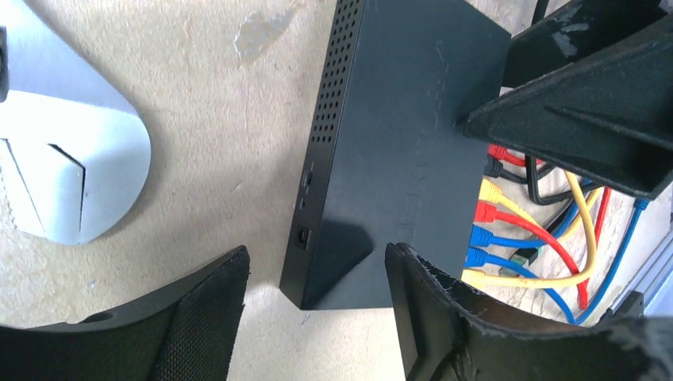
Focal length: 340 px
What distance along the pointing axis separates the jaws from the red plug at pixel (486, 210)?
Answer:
55 mm or so.
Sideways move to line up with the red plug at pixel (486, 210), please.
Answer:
Close to 100 mm right.
